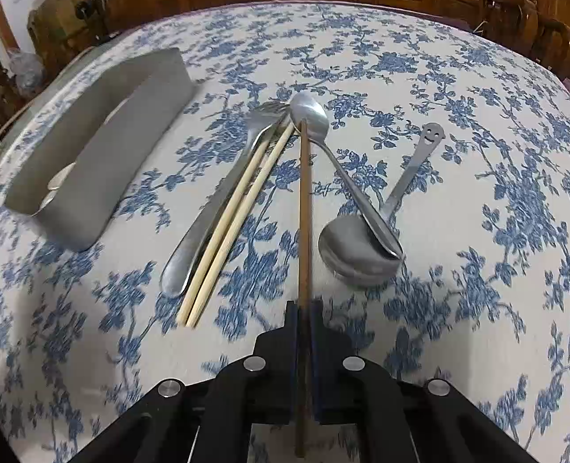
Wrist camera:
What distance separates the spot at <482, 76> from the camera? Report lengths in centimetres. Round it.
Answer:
Approx. 24cm
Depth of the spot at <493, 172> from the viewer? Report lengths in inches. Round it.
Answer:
Approx. 6in
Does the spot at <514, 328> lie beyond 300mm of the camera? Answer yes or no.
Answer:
No
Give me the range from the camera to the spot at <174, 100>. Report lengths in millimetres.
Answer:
Approx. 223mm
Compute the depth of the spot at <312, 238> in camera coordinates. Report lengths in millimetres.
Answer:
Approx. 150mm
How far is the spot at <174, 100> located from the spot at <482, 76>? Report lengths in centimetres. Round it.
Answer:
Approx. 36cm
